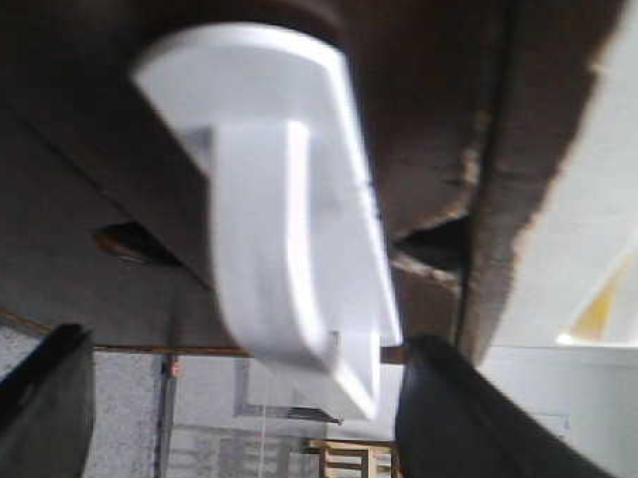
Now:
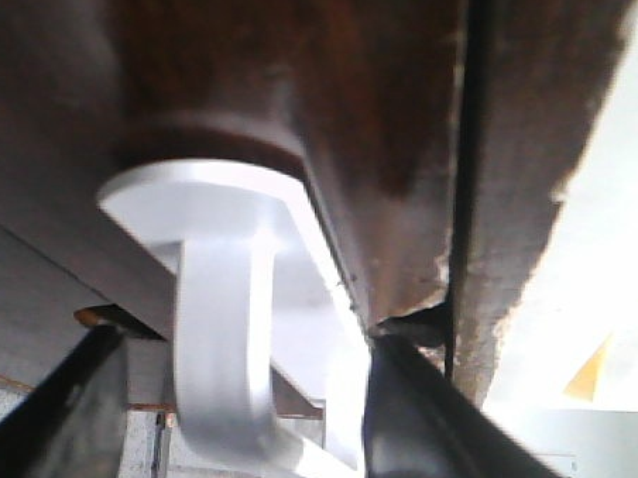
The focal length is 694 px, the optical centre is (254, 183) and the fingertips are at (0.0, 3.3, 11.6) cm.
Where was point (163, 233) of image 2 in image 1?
[196, 116]
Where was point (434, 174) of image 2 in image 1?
[471, 44]
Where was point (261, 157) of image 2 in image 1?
[299, 23]
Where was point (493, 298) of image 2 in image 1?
[516, 202]
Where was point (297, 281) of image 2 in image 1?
[329, 177]
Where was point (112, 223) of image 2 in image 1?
[143, 104]
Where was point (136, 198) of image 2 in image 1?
[169, 69]
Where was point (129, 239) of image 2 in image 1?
[159, 125]
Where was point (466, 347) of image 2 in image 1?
[484, 266]
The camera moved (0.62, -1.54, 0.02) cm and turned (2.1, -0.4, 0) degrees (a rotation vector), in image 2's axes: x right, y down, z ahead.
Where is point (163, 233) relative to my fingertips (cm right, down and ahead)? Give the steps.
In image 1: (196, 116)
Lens distortion: small
With the camera's turn undone = (196, 116) rotated by (-2.1, 0.4, 0) degrees = (201, 142)
Disparity in y = 142 - 233 = -91 px
Pixels from centre = 142 - 183 = -41 px
Depth = (focal length × move down - pixels from centre × move ahead) / disparity = (694 × (-1.54) - (-41) × 0.02) / (-91) = (-1068.76 - (-0.82)) / (-91) = -1067.94 / (-91) = 11.7 cm
Right of the camera = (x - centre x) × depth / focal length = (163 - 254) × 11.7 / 694 = -1.5 cm
Down from the camera = (y - centre y) × depth / focal length = (233 - 183) × 11.7 / 694 = 0.8 cm
From the fingertips = (right, down, depth) - fingertips = (-1.5, 0.8, 11.7) - (0.0, 3.3, 11.6) = (-1.5, -2.5, 0.1) cm
Between the fingers? no
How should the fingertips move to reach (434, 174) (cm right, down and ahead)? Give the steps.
In image 1: (471, 44)
Lens distortion: small
With the camera's turn undone = (471, 44) rotated by (-2.1, 0.4, 0) degrees = (475, 70)
Disparity in y = 70 - 174 = -104 px
Pixels from centre = 70 - 183 = -113 px
Depth = (focal length × move down - pixels from centre × move ahead) / disparity = (694 × (-1.54) - (-113) × 0.02) / (-104) = (-1068.76 - (-2.26)) / (-104) = -1066.5 / (-104) = 10.3 cm
Right of the camera = (x - centre x) × depth / focal length = (434 - 254) × 10.3 / 694 = 2.7 cm
Down from the camera = (y - centre y) × depth / focal length = (174 - 183) × 10.3 / 694 = -0.1 cm
From the fingertips = (right, down, depth) - fingertips = (2.7, -0.1, 10.3) - (0.0, 3.3, 11.6) = (2.7, -3.4, -1.3) cm
Between the fingers? no
